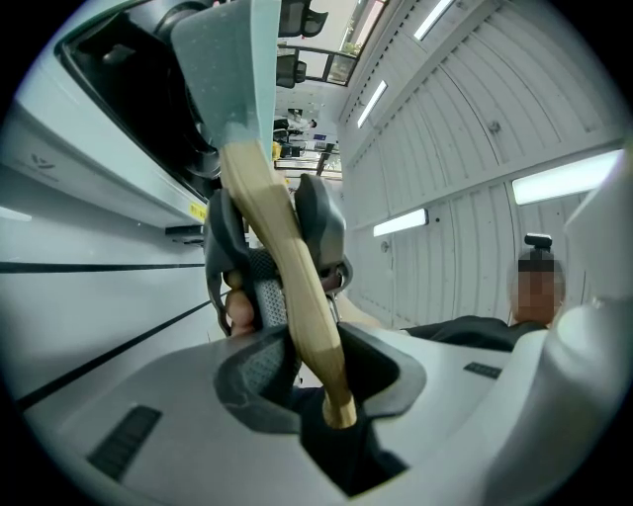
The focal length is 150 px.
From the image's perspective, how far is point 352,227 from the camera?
372.2 centimetres

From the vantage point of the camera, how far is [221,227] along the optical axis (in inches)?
3.23

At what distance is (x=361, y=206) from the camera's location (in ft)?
11.34

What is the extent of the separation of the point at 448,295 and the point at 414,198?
1.44m

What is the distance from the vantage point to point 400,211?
6.687 feet

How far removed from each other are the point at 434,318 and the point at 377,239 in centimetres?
174.5

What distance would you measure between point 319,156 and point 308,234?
4530mm

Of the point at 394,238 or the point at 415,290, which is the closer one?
the point at 415,290

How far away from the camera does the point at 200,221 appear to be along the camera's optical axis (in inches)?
4.89

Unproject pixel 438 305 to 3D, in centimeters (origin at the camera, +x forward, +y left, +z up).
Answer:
(158.5, -161.4, -70.9)

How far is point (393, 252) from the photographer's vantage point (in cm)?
246.5

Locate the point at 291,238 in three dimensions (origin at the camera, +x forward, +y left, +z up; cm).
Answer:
(9.1, 1.5, 0.8)

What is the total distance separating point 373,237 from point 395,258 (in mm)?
727

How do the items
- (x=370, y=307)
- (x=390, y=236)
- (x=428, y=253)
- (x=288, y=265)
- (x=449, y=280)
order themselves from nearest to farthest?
(x=288, y=265), (x=449, y=280), (x=428, y=253), (x=390, y=236), (x=370, y=307)

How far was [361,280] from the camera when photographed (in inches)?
138.71

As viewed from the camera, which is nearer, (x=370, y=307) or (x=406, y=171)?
(x=406, y=171)

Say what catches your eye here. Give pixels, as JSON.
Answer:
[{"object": "handle", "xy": [298, 287]}]

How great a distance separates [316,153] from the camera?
12.161 ft
